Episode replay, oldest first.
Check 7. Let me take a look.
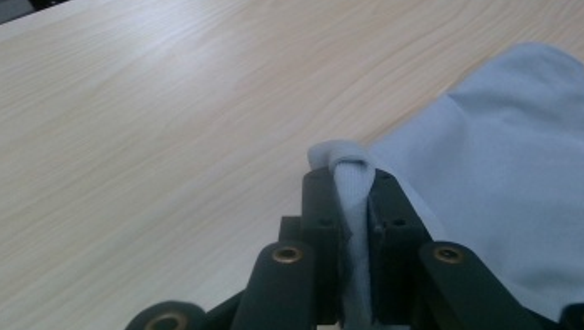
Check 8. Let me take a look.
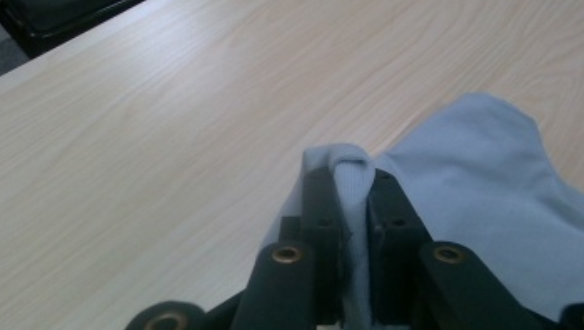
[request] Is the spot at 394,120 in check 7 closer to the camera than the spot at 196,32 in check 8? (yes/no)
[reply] Yes.
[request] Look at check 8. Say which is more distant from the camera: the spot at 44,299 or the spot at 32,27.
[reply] The spot at 32,27.
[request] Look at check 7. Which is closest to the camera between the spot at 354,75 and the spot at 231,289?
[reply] The spot at 231,289.
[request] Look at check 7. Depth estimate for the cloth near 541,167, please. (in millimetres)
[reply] 267mm.
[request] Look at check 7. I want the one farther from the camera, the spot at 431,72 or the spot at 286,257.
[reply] The spot at 431,72.
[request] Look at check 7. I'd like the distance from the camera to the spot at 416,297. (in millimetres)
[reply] 73mm.
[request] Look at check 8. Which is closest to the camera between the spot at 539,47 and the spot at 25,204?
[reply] The spot at 25,204.
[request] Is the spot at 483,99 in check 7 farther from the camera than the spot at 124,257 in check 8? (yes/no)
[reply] Yes.
